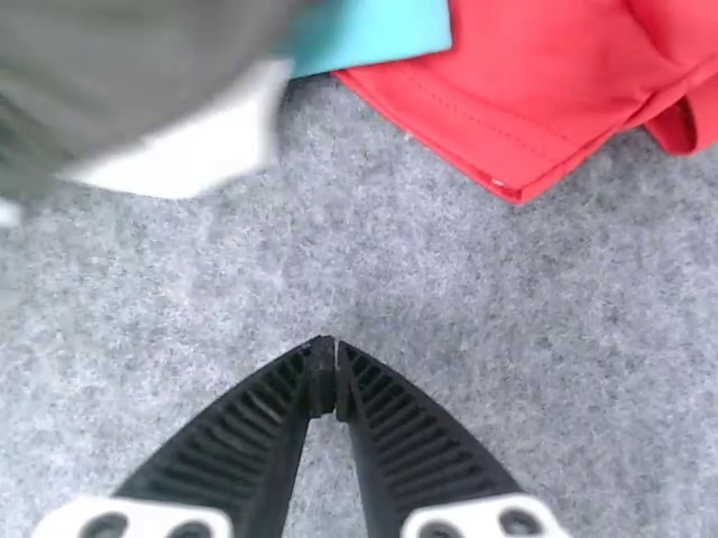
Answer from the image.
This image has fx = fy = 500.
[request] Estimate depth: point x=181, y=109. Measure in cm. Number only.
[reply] 13.9
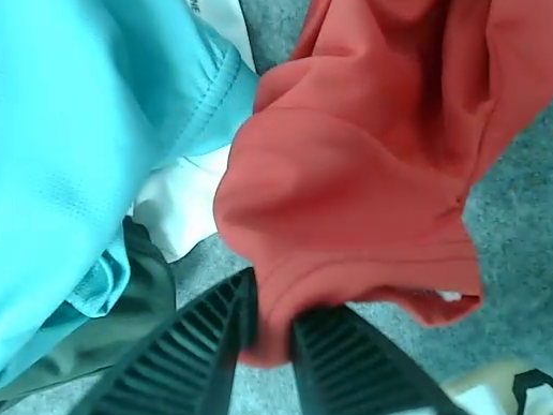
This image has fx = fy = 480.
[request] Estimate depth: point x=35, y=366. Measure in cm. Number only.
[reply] 20.0
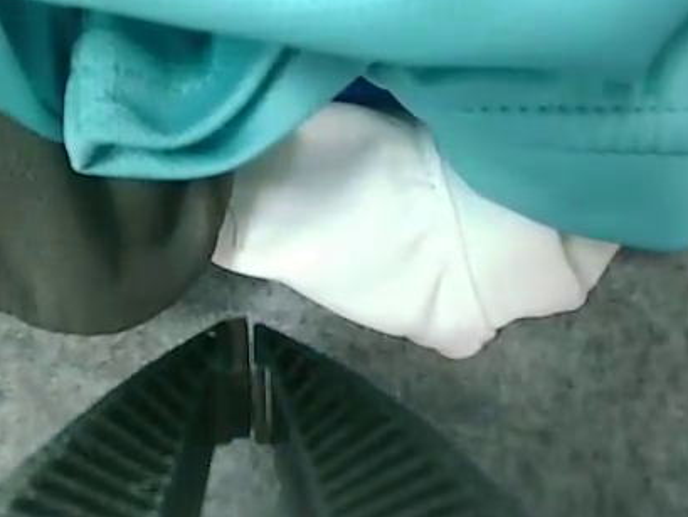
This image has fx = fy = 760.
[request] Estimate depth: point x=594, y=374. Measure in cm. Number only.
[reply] 16.4
